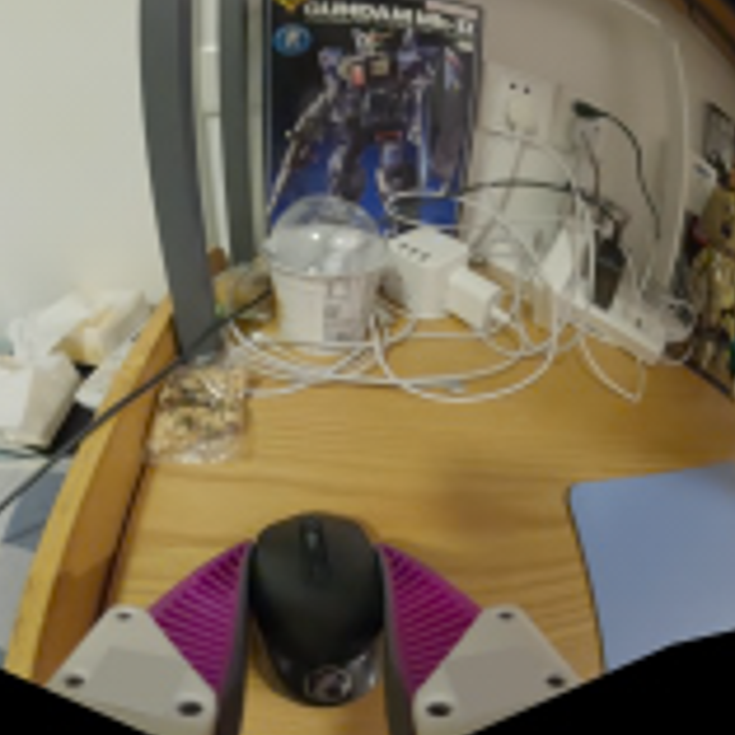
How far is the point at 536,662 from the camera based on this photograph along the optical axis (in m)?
0.07

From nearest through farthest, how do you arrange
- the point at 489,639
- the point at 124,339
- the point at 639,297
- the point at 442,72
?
the point at 489,639
the point at 442,72
the point at 124,339
the point at 639,297

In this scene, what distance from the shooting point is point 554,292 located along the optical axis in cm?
32.5

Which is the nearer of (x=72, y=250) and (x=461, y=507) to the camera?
(x=461, y=507)

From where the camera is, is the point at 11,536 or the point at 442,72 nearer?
the point at 11,536

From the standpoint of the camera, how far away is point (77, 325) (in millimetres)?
390

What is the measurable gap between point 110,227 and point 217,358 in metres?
0.33

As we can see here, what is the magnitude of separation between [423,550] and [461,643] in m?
0.13

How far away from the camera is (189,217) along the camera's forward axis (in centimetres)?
22.9

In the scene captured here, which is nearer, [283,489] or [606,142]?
[283,489]

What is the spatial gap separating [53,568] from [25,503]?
13.4 cm

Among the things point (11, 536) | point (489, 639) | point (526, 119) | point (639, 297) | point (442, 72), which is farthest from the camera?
point (639, 297)

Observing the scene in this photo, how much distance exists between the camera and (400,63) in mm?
283

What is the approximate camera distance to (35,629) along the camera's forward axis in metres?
0.10

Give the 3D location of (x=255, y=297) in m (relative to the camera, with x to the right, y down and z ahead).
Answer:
(-0.095, -0.061, 0.339)

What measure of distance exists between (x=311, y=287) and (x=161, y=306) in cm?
12.0

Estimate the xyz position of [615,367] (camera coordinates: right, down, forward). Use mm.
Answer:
(253, -4, 358)

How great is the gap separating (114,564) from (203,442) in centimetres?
9.4

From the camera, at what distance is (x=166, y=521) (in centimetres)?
20.3

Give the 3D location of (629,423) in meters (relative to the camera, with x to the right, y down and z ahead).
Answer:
(0.231, 0.044, 0.299)

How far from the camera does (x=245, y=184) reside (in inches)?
15.23

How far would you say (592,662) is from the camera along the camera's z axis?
0.15 metres

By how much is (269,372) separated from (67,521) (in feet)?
0.59
